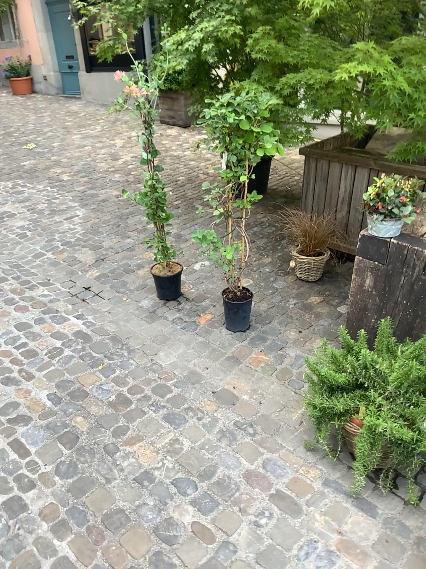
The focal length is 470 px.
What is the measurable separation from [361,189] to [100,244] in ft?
6.77

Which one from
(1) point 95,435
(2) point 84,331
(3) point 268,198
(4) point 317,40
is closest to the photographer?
(1) point 95,435

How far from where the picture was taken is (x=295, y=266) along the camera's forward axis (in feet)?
10.4

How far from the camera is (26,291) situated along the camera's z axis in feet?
10.4

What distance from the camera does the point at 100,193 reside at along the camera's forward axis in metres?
4.93

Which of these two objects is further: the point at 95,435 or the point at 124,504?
the point at 95,435

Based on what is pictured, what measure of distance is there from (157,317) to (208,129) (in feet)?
3.89

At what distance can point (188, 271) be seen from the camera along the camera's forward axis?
3.42 m

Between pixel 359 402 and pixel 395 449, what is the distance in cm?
21

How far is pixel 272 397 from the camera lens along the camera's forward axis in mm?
2240

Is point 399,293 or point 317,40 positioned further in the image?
point 317,40

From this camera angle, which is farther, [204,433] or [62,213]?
[62,213]

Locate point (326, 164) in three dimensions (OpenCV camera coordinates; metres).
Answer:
(0.80, -0.80, 3.30)

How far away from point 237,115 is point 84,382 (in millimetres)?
1490

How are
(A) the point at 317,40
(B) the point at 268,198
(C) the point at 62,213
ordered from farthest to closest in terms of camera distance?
(B) the point at 268,198 → (C) the point at 62,213 → (A) the point at 317,40

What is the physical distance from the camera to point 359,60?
1.99 meters

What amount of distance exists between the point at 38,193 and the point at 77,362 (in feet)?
9.95

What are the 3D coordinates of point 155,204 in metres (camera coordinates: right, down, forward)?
(-0.34, -0.44, 2.79)

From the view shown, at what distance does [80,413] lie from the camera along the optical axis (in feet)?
6.93

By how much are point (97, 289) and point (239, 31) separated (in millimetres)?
2008

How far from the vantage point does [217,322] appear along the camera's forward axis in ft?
9.25

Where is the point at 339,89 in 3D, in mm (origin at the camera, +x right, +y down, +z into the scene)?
(697, -1035, 2582)

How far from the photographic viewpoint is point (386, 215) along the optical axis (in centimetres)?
196
